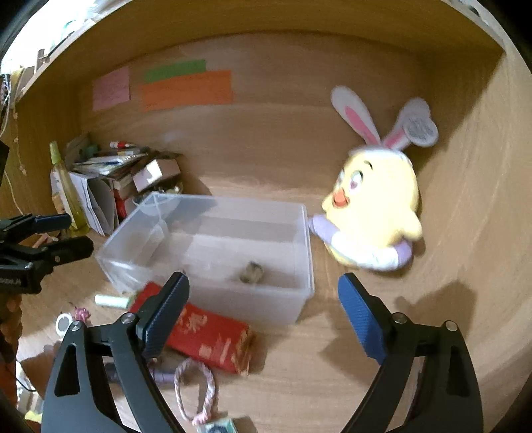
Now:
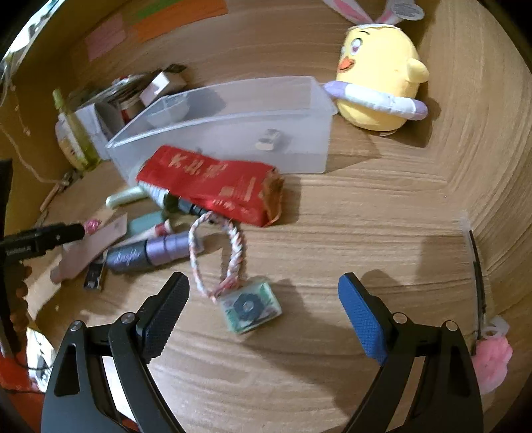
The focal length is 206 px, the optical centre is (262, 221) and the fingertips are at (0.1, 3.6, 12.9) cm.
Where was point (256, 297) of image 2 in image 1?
[223, 428]
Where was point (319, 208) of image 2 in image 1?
[282, 362]
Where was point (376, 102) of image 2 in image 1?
[360, 261]
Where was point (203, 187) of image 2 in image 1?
[185, 339]
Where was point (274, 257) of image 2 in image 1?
[239, 398]
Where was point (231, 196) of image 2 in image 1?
[209, 357]
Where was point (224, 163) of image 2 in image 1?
[204, 314]
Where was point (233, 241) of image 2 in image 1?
[208, 382]
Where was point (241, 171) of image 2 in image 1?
[219, 329]
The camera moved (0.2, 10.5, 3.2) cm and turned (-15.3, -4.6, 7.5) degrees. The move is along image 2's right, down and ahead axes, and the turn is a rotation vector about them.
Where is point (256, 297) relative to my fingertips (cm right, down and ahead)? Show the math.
Same point in image 1: (223, 428)
Lens distortion: too large to triangulate
Depth by eye ≈ 12.5 cm
Right of the camera ≈ -0.4 cm
Down from the camera ≈ 4.9 cm
From the fingertips = (right, down, depth) - fingertips = (-0.4, 4.9, 12.5) - (0.1, 3.6, 12.9) = (-0.5, 1.3, -0.4) cm
Between the fingers? maybe
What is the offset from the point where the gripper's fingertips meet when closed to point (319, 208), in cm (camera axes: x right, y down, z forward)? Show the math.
Same point in image 1: (282, 362)
Lens distortion: too large to triangulate
Depth by eye ≈ 18.1 cm
Right of the camera ≈ 5.2 cm
Down from the camera ≈ -1.2 cm
From the fingertips = (right, down, depth) - fingertips = (5.2, -1.2, 18.1) - (0.1, 3.6, 12.9) = (5.1, -4.8, 5.2) cm
Between the fingers? no
